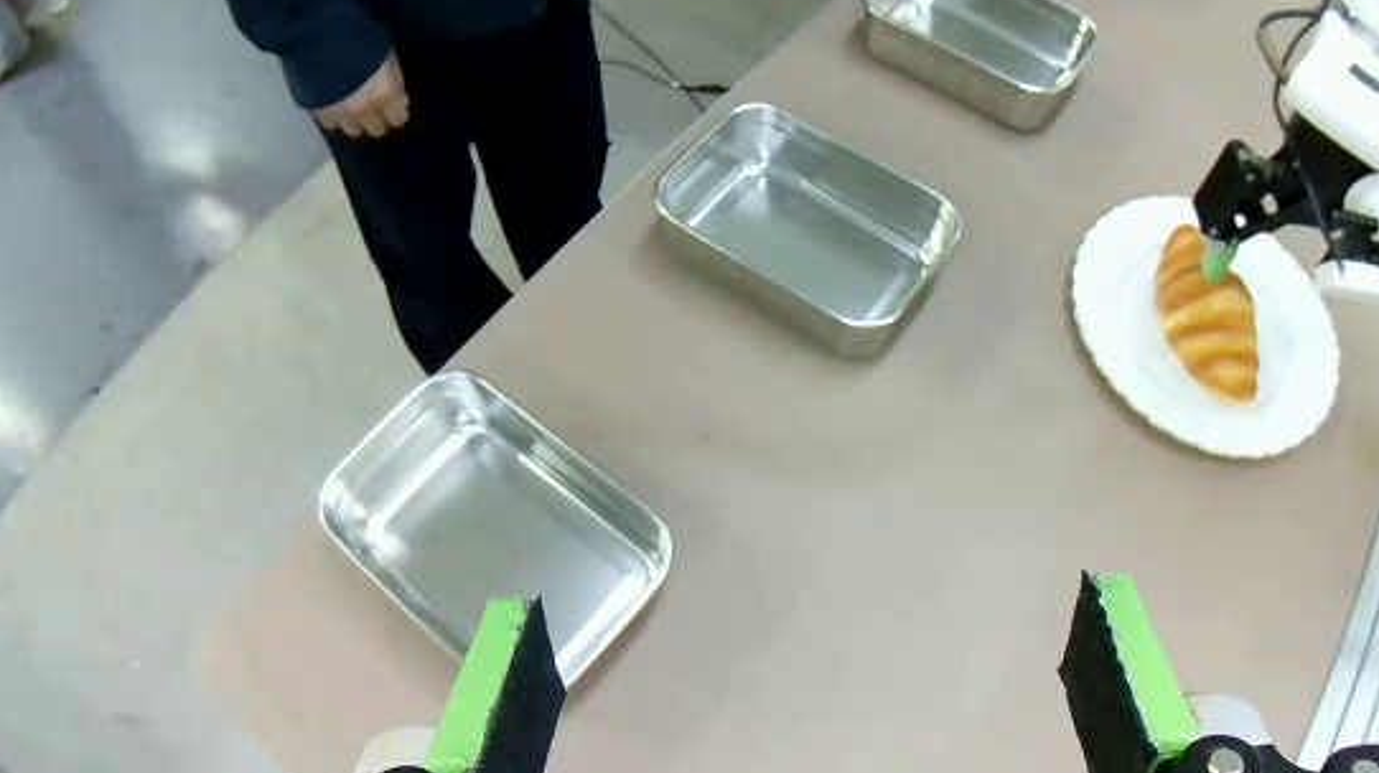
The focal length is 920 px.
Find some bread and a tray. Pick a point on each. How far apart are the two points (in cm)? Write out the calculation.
Bread: pixel (1207, 316), depth ≈ 57.9 cm
Tray: pixel (461, 504), depth ≈ 52.9 cm
Difference across the image ≈ 50.3 cm
Depth difference = 57.9 − 52.9 = 5.0 cm
Straight-line distance = √(difference across the image² + depth difference²) = √(50.3² + 5.0²) = 50.5 cm
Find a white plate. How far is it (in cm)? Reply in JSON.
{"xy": [1113, 288], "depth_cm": 62.0}
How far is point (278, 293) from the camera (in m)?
1.716
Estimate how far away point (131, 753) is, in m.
1.257
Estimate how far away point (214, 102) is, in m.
1.988
